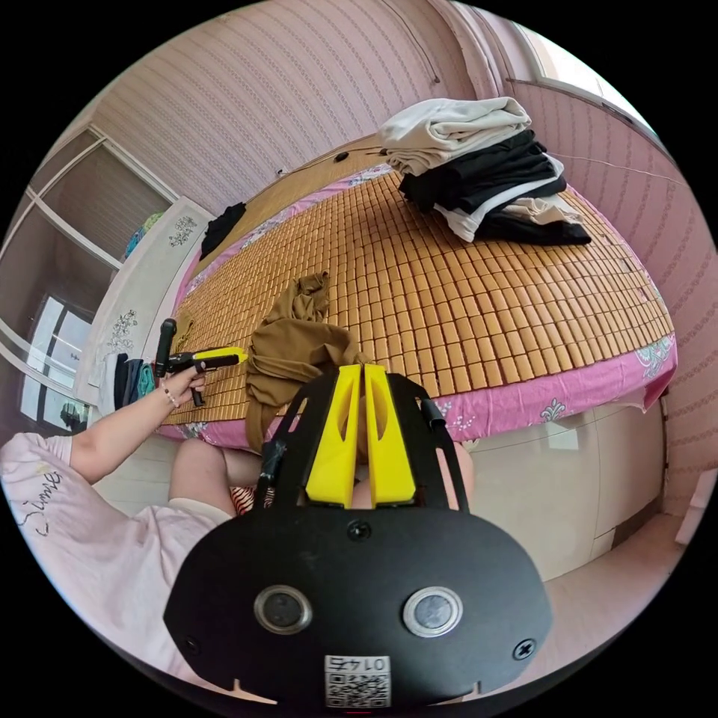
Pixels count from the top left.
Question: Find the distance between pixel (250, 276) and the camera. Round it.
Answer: The camera is separated from pixel (250, 276) by 65 cm.

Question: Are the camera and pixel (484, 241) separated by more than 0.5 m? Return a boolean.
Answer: false

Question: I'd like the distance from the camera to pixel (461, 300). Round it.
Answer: The z-distance from the camera to pixel (461, 300) is 32 cm.

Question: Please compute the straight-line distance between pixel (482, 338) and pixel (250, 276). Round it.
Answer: Between pixel (482, 338) and pixel (250, 276), the distance is 73 cm.

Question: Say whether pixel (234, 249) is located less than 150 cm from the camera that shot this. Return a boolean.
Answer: true

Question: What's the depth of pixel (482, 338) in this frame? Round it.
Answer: From where the picture was taken, pixel (482, 338) is about 29 cm away.

